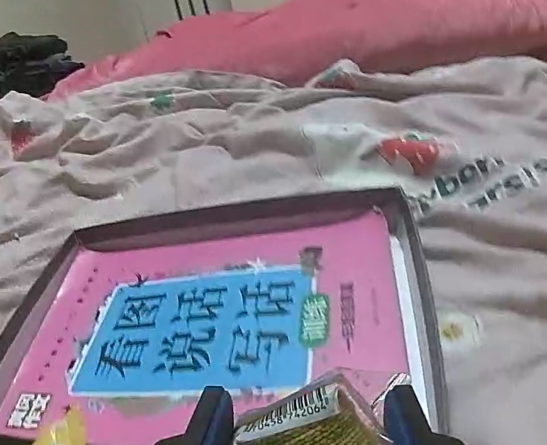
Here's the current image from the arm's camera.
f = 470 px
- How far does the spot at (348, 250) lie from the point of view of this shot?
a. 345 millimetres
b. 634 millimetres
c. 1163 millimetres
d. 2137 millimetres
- a
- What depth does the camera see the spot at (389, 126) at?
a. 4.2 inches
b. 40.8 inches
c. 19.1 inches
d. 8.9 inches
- c
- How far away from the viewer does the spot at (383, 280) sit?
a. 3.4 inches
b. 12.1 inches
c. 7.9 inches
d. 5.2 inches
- b
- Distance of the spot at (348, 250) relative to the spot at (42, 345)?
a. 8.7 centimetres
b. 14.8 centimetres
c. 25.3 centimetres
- c
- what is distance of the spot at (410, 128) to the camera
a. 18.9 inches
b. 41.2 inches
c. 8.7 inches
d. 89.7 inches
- a
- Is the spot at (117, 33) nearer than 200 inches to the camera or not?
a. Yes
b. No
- a
